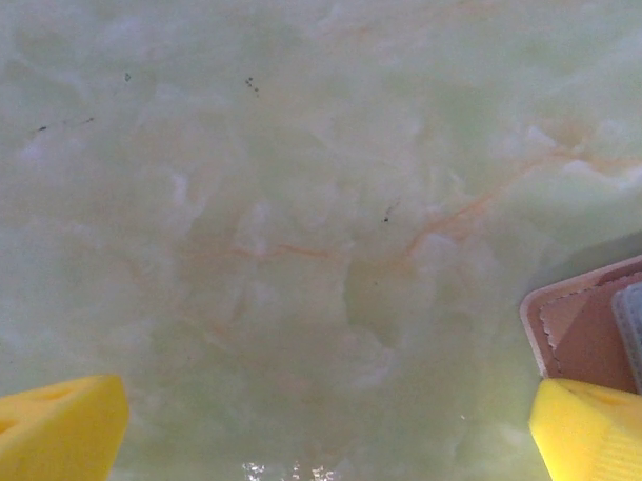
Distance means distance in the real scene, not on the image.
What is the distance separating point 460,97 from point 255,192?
1.99 inches

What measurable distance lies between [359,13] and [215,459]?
108mm

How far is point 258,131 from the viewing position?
9.4 cm

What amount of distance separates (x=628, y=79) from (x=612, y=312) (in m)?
0.05

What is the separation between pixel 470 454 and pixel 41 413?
0.09 m

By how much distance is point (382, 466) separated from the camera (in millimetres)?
95

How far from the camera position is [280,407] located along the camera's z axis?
0.10 meters

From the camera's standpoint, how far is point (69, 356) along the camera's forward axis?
3.87 inches

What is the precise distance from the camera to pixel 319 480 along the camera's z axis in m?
0.10

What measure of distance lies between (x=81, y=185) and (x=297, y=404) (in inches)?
2.83

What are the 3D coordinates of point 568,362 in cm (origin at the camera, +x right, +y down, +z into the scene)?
(5.6, 2.7, 9.1)

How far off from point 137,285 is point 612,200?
0.11m

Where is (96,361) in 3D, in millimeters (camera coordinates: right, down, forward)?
(-53, 29, 98)

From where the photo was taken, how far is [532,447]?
9.3 cm

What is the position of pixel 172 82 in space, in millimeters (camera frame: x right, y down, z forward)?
(-34, -36, 95)

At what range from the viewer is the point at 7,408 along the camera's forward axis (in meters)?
0.07

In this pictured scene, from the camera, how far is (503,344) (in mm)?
92

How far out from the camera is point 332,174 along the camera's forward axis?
0.307ft
